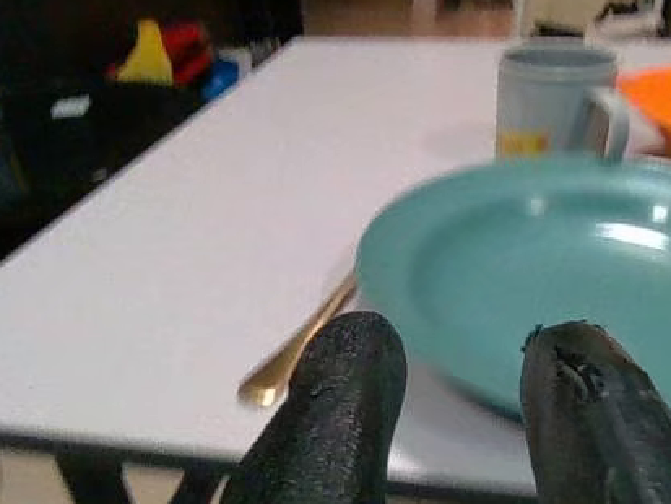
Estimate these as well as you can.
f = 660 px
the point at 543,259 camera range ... 35 centimetres
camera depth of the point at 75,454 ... 29 centimetres
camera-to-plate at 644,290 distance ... 32 centimetres
